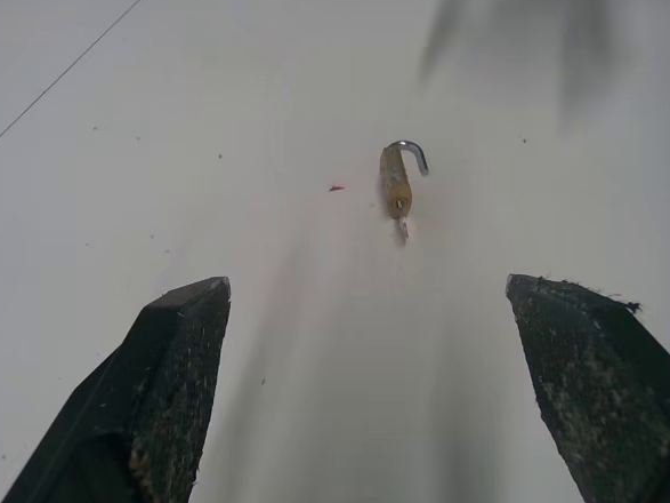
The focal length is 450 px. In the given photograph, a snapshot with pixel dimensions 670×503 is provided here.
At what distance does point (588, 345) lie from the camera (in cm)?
7.2

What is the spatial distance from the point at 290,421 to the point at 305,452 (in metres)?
0.012

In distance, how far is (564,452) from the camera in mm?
80

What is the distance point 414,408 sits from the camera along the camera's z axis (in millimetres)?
155

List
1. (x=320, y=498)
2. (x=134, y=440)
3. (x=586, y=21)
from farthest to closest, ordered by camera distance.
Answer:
(x=586, y=21), (x=320, y=498), (x=134, y=440)

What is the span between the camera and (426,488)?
0.140 metres

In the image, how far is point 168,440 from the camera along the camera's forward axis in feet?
0.216

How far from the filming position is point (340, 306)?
0.599 ft

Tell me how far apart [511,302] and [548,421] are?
0.027m

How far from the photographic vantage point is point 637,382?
2.45 inches

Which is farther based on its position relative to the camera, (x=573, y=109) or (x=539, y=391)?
(x=573, y=109)

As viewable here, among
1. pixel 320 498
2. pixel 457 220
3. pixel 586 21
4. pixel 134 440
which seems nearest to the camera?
pixel 134 440

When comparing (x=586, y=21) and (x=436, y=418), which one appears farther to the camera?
(x=586, y=21)

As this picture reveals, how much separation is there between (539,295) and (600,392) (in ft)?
0.078

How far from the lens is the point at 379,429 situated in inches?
6.02

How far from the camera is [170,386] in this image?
6.7cm

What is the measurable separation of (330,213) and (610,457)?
157mm

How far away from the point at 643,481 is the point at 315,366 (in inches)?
4.70

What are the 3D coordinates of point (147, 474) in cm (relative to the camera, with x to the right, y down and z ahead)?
(-2.5, 3.0, 6.0)

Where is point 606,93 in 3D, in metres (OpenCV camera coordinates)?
(0.140, -0.082, 0.229)

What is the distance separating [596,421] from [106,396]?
0.241ft

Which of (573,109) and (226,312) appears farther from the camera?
(573,109)

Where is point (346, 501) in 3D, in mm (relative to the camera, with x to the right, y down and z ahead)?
(4, 78, 140)
